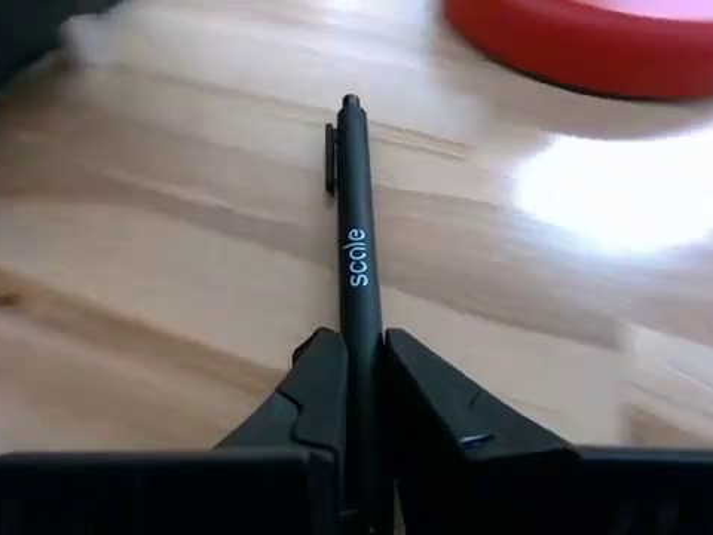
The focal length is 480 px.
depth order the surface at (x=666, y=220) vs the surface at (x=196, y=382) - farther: The surface at (x=666, y=220).
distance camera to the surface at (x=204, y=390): 10.3 cm.
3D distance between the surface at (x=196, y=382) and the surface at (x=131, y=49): 14.9 cm.
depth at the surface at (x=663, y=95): 18.3 cm.
